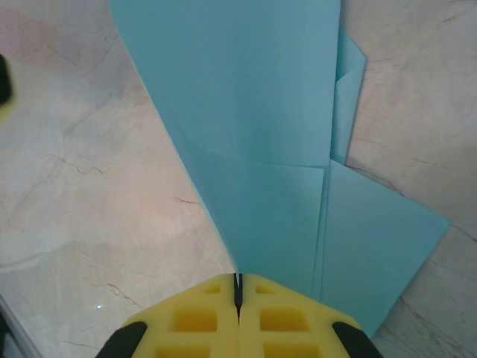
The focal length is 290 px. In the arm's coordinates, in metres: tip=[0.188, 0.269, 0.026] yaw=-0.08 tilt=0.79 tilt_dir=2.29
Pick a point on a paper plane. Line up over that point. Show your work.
Paper plane: at (253, 111)
Where the gripper would land: (268, 278)
Offset right in the picture: about -0.004 m
Offset up in the picture: about 0.062 m
Picture right, in the arm's axes = (cos(yaw), sin(yaw)) = (cos(-0.08), sin(-0.08)) = (0.997, -0.080)
Picture up, in the arm's axes = (-sin(yaw), cos(yaw)) = (0.080, 0.997)
Move = offset right * picture right + offset up * picture up = -0.004 * (0.997, -0.080) + 0.062 * (0.080, 0.997) = (0.001, 0.062) m
Target = tip + move = (0.188, 0.269) + (0.001, 0.062) = (0.189, 0.331) m
Distance to move = sqrt(0.001^2 + 0.062^2) = 0.062 m
Lined up before moving (within 0.02 m)? 0.062 >= 0.02, so no
